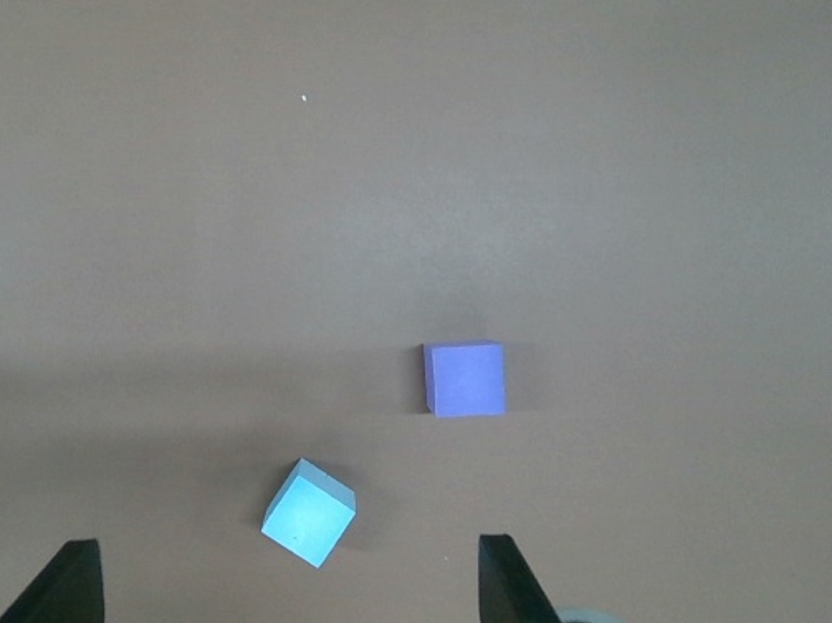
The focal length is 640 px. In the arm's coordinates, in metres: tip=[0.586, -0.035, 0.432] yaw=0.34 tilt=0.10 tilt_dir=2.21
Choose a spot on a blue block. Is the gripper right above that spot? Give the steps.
Blue block: at (308, 518)
Going straight down, the gripper lands at: (331, 367)
Gap right in the image ≈ -0.020 m
Gap up in the image ≈ -0.122 m
Image right, in the arm's axes = (cos(yaw), sin(yaw)) = (cos(0.34), sin(0.34)) = (0.943, 0.333)
Image up, in the arm's axes = (-sin(yaw), cos(yaw)) = (-0.333, 0.943)
Move = gap right * image right + gap up * image up = -0.020 * (0.943, 0.333) + (-0.122) * (-0.333, 0.943) = (0.022, -0.122) m
Target = tip + move = (0.586, -0.035) + (0.022, -0.122) = (0.608, -0.157) m
Distance to move = sqrt(0.022^2 + (-0.122)^2) = 0.124 m
Lined up (within 0.02 m)? 0.124 >= 0.02, so no
